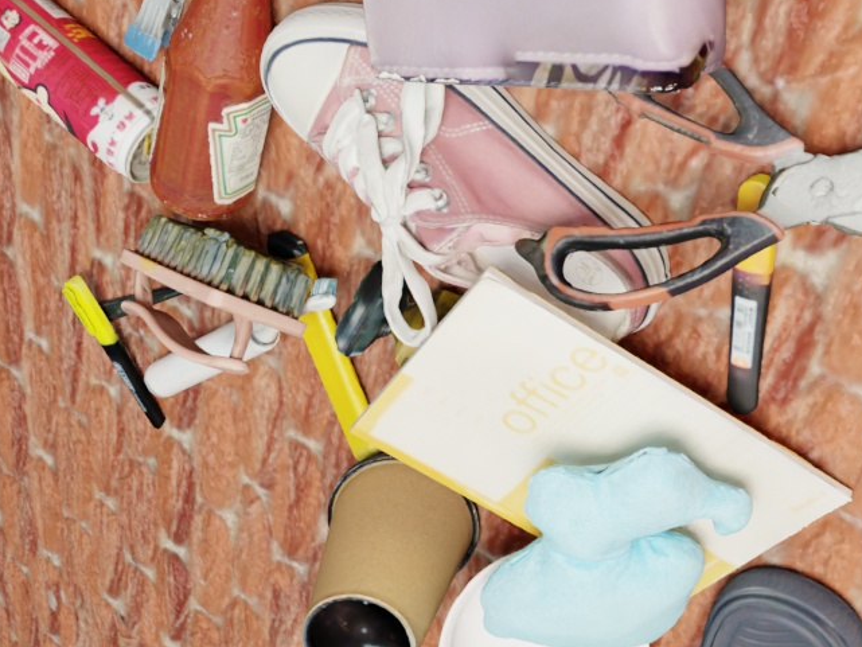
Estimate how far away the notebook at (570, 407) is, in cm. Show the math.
Edges: (421, 346), (760, 556)
Physical size across the view ≈ 19.6 cm
Apparent size = √((760 − 421)² + (556 − 346)²) = 399 px
Focal length ≈ 1230 px
Distance from the camera = focal length × physical size ÷ apparent size = 1230 × 19.6 ÷ 399 = 60.4 cm
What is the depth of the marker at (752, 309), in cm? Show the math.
Edges: (759, 173), (744, 415)
Physical size across the view ≈ 11.1 cm
Apparent size = √((759 − 744)² + (415 − 173)²) = 242 px
Distance from the camera = focal length × physical size ÷ apparent size = 1230 × 11.1 ÷ 242 = 56.4 cm
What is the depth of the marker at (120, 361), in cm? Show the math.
Edges: (67, 280), (164, 420)
Physical size across the view ≈ 11.8 cm
Apparent size = √((164 − 67)² + (420 − 280)²) = 170 px
Distance from the camera = focal length × physical size ÷ apparent size = 1230 × 11.8 ÷ 170 = 85.4 cm
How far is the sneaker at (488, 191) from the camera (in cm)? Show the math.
Edges: (282, 19), (632, 331)
Physical size across the view ≈ 22.4 cm
Apparent size = √((632 − 282)² + (331 − 19)²) = 469 px
Distance from the camera = focal length × physical size ÷ apparent size = 1230 × 22.4 ÷ 469 = 58.7 cm
